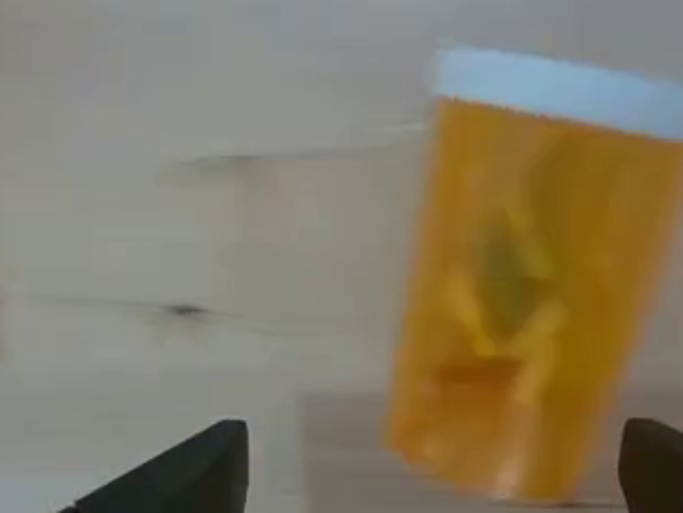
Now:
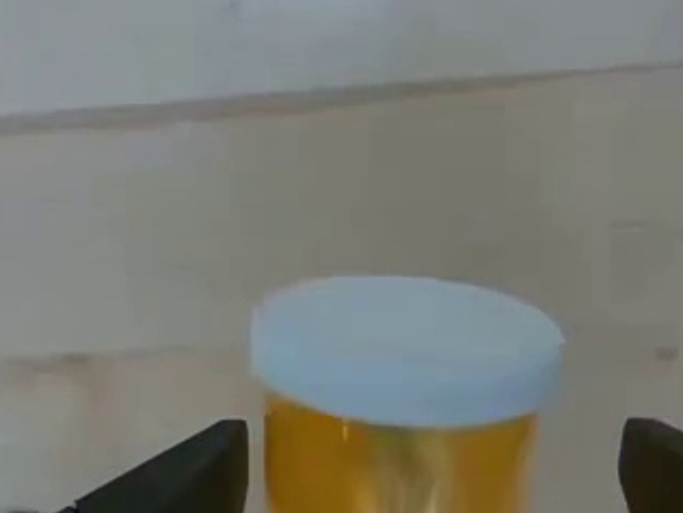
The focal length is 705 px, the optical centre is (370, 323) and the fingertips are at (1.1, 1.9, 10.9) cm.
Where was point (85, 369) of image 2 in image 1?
[249, 169]
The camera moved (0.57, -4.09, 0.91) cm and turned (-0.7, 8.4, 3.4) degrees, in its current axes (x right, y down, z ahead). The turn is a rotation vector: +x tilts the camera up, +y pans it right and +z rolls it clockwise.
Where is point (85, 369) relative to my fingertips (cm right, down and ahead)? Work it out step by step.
Match in image 1: (249, 169)
Lens distortion: small
Without the rotation = (249, 169) rotated by (0.7, -8.4, -3.4) degrees = (129, 165)
Disparity in y = 165 - 369 = -204 px
Pixels from centre = 165 - 323 = -158 px
Depth = (focal length * move down - pixels from centre * move ahead) / disparity = (705 * (-4.09) - (-158) * 0.91) / (-204) = (-2883.45 - (-143.78)) / (-204) = -2739.67 / (-204) = 13.4 cm
Right of the camera = (x - centre x) * depth / focal length = (85 - 370) * 13.4 / 705 = -5.4 cm
Down from the camera = (y - centre y) * depth / focal length = (369 - 323) * 13.4 / 705 = 0.9 cm
Offset = (right, down, depth) - fingertips = (-5.4, 0.9, 13.4) - (1.1, 1.9, 10.9) = (-6.5, -1.0, 2.5) cm
Between the fingers? no
